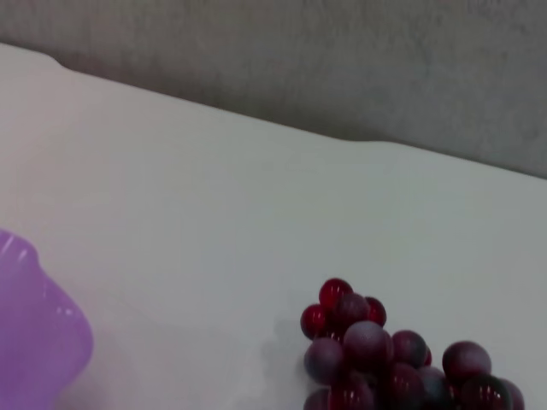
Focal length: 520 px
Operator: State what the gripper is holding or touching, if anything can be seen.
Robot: nothing visible
Operator: Please tell me the depth of the spot at pixel column 217, row 174 as seen from the camera. Reply in plain English.
Robot: The range from the camera to the spot at pixel column 217, row 174 is 43.2 cm.
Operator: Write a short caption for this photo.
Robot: A bunch of dark red grapes and part of a purple object on a white surface.
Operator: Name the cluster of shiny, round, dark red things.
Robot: a bunch of grapes
Operator: Please compute the straight-line distance between the spot at pixel column 402, row 79 and the spot at pixel column 245, row 272. Reply in plain English.
Robot: A string stretched from the spot at pixel column 402, row 79 to the spot at pixel column 245, row 272 would measure 27.1 cm.
